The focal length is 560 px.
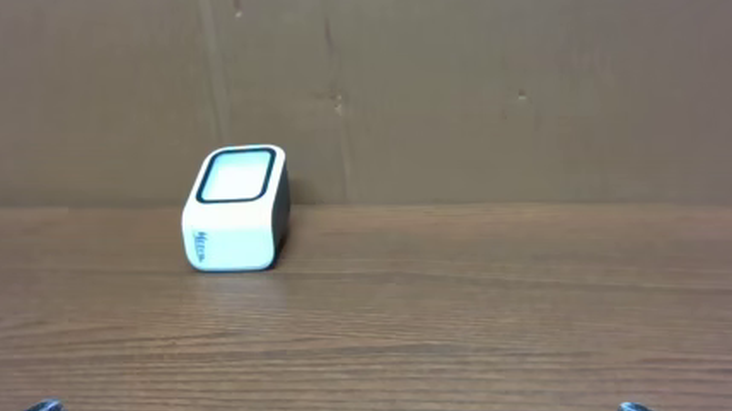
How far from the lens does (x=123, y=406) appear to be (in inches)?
14.34

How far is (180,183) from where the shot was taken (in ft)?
2.304

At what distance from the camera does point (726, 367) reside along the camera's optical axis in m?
0.358

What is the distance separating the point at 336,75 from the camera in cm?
60.7

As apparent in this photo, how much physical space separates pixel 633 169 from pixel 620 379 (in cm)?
29.4

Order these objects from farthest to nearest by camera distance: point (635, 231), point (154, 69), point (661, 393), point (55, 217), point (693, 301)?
1. point (55, 217)
2. point (154, 69)
3. point (635, 231)
4. point (693, 301)
5. point (661, 393)

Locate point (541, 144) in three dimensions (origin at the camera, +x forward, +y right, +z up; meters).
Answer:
(0.592, 0.183, 0.064)

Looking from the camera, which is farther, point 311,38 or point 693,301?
point 311,38

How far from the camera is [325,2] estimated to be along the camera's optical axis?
1.903 feet

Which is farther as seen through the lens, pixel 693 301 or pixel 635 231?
pixel 635 231

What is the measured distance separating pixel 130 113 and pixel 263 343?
40.3 cm

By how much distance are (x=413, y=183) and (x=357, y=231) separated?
9.5 cm

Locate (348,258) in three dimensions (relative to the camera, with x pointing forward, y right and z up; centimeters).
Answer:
(53.4, -1.7, -5.1)

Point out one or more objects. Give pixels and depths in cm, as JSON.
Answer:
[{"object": "cardboard wall", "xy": [563, 62], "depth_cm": 55.8}]

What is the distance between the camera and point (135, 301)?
49.2cm

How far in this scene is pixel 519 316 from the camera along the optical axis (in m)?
0.425

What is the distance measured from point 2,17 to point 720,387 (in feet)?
2.674

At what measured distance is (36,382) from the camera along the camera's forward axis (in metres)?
0.394
